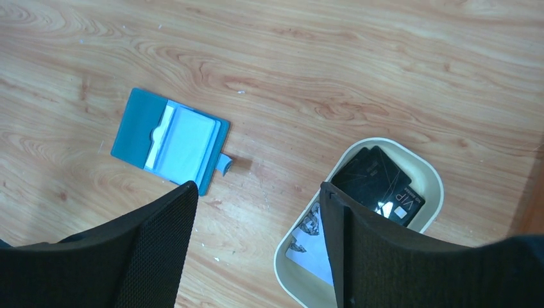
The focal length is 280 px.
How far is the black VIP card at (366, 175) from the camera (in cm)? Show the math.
Actual size ≈ 5.7 cm
Endpoints: (351, 160), (389, 198)
Size in the image = √((389 − 351)² + (198 − 160)²) = 54 px
Distance = focal length × actual size / size in the image = 280 × 5.7 / 54 = 29.6 cm
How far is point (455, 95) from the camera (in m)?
0.29
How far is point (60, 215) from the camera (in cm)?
42.9
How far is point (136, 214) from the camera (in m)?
0.10
